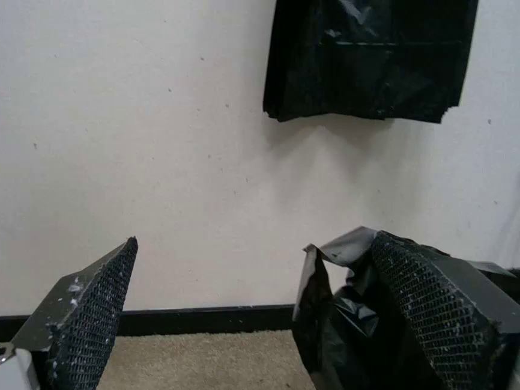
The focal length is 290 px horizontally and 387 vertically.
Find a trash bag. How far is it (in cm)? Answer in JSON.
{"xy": [370, 59], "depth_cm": 46.8}
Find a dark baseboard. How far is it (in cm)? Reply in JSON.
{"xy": [266, 317], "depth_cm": 70.1}
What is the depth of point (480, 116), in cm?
56.6
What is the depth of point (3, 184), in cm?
56.1
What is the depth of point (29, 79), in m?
0.505
